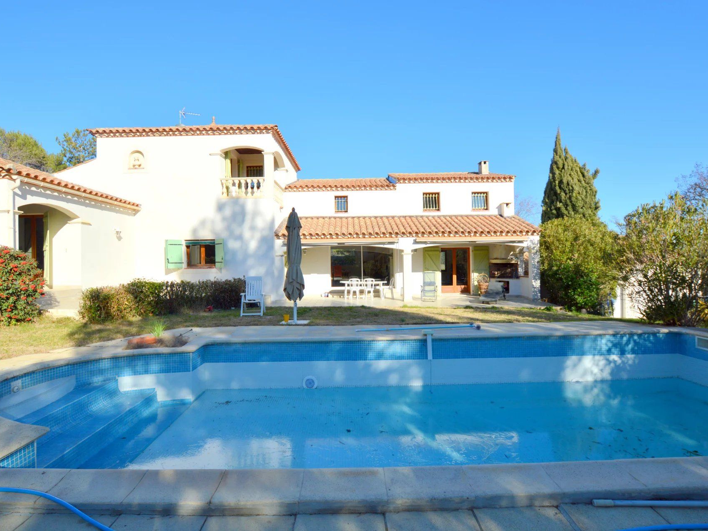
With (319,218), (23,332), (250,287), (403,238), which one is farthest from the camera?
(319,218)

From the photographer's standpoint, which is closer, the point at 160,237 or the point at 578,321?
the point at 578,321

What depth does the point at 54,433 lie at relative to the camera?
16.4ft

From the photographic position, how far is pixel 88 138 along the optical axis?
118ft

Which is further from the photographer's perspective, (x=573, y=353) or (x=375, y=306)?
(x=375, y=306)

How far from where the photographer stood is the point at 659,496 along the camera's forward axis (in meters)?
3.02

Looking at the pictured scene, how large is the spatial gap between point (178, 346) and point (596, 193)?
33.3 m

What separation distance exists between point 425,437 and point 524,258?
1437 cm

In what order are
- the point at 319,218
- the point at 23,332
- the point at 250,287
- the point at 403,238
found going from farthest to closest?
1. the point at 319,218
2. the point at 403,238
3. the point at 250,287
4. the point at 23,332

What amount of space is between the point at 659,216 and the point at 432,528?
34.9ft

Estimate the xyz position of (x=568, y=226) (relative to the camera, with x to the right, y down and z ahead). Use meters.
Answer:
(9.34, -1.71, 17.45)

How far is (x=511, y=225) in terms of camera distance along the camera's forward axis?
18011 mm

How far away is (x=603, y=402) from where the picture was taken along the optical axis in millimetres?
6929

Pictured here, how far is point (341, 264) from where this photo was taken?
66.9ft

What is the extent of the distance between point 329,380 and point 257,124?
1247 centimetres

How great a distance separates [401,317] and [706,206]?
7909 mm

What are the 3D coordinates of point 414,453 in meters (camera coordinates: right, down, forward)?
(0.76, 2.36, 5.02)

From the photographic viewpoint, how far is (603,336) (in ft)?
26.1

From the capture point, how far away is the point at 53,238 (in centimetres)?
1419

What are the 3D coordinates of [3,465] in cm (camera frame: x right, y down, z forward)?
(-309, 176, 351)

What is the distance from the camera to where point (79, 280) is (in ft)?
45.1

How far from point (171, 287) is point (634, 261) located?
544 inches

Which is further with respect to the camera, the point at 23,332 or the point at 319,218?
the point at 319,218
